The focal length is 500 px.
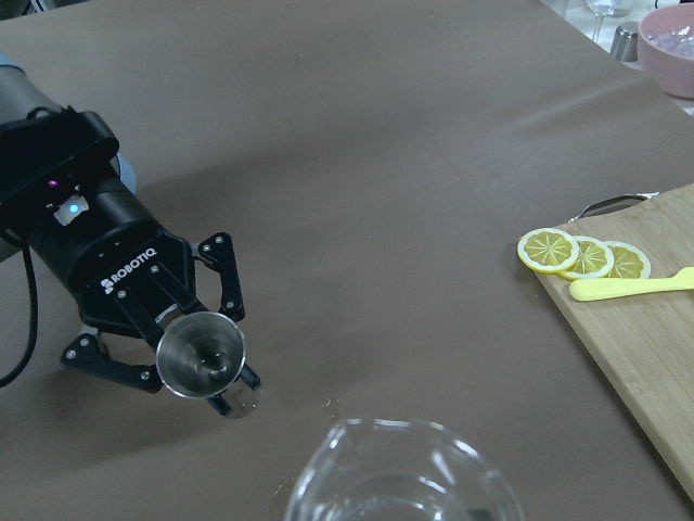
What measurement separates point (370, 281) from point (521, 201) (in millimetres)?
208

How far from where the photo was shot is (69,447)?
0.461m

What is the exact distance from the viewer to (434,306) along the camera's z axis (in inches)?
20.17

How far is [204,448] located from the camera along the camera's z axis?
0.446 metres

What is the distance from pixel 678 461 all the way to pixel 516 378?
132mm

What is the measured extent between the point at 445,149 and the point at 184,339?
1.582 feet

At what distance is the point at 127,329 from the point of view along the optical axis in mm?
325

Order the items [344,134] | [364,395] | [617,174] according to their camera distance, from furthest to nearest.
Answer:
1. [344,134]
2. [617,174]
3. [364,395]

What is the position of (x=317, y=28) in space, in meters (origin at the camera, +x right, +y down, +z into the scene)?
(-0.058, -0.425, 0.927)

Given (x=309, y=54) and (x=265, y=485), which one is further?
(x=309, y=54)

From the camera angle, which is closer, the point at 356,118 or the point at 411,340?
the point at 411,340

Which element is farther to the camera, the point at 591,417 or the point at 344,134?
the point at 344,134

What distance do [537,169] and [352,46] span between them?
425 millimetres

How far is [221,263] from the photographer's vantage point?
0.343m

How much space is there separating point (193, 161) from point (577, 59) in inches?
23.45

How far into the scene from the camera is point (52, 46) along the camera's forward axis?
1.011 metres

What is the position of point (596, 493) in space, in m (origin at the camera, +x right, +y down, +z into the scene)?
(0.193, 0.182, 0.387)

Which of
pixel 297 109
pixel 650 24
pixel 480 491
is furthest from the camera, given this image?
pixel 650 24

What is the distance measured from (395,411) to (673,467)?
0.219 m

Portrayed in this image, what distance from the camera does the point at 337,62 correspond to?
84.1 centimetres

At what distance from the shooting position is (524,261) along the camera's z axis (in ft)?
1.668

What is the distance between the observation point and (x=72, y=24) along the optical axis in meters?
1.068

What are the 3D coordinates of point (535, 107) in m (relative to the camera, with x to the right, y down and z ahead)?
(0.261, -0.211, 0.701)
